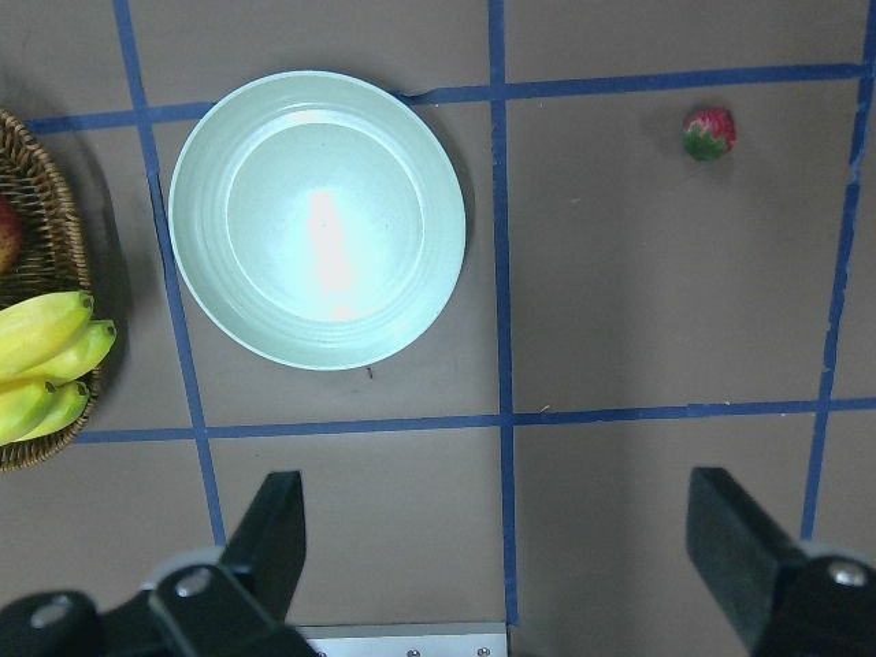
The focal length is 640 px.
Any idea how wide the plate is? Say it as you would aloud.
Eight inches

